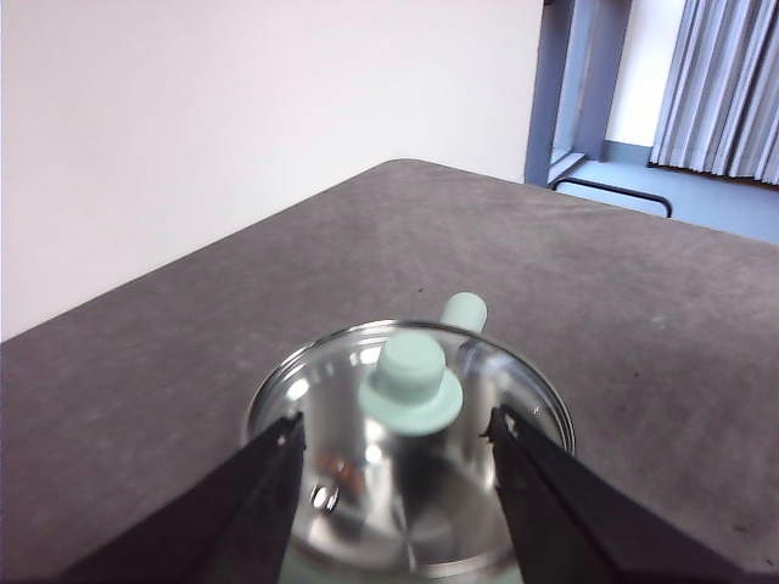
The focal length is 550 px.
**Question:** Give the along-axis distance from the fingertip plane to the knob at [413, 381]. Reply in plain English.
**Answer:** In the gripper's forward direction, the gap from the tips to the knob at [413, 381] measures 11.1cm.

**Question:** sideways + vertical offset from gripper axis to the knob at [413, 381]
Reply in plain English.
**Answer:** The alignment correction needed for the knob at [413, 381] in the tool frame is 0.6cm right and 5.2cm down.

